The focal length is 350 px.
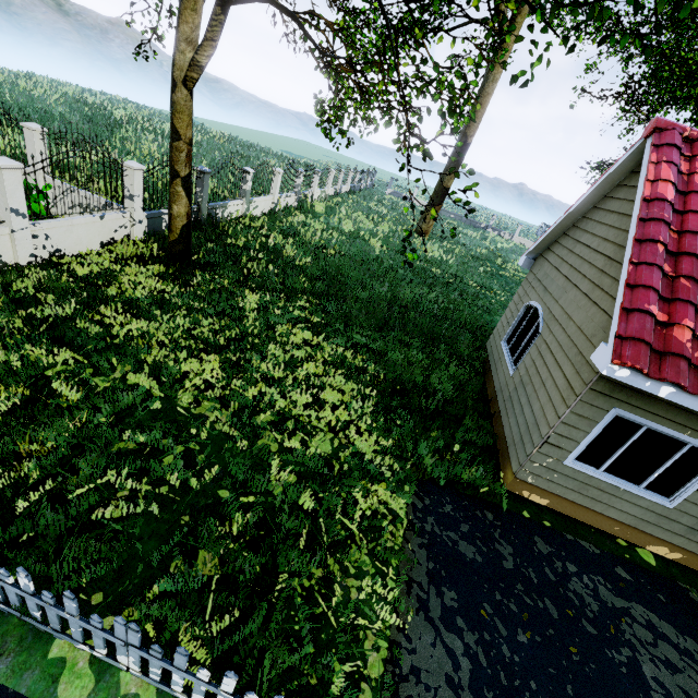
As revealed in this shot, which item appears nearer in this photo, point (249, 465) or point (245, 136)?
point (249, 465)

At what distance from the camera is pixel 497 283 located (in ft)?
71.4

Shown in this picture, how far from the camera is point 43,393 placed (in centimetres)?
545

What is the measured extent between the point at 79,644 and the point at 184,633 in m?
0.95

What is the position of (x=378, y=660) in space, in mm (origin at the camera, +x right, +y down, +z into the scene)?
(331, 3442, 3857)

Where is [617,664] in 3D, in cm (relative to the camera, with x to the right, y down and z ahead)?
(365, 429, 474)

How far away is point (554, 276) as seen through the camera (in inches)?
341

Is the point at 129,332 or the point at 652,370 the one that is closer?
the point at 652,370

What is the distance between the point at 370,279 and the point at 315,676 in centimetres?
1236

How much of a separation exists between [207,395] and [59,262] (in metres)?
5.91

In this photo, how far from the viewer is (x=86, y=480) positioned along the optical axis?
472cm

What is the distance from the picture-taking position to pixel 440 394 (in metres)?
8.67

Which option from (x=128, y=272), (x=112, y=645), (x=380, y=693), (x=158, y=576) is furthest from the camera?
(x=128, y=272)

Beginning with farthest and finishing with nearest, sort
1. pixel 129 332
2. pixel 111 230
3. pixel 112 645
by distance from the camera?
pixel 111 230 → pixel 129 332 → pixel 112 645

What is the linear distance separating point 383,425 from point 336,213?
19782mm

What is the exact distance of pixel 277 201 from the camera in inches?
771

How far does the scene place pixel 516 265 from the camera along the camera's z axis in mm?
28328

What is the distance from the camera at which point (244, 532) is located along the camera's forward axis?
4.50 m

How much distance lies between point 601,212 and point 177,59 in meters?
9.79

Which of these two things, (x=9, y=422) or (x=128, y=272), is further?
(x=128, y=272)

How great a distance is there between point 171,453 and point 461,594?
4.78m

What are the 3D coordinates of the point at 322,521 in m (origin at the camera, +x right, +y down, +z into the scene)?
(-0.38, 2.46, 4.96)

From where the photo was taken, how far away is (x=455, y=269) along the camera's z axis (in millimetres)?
20406
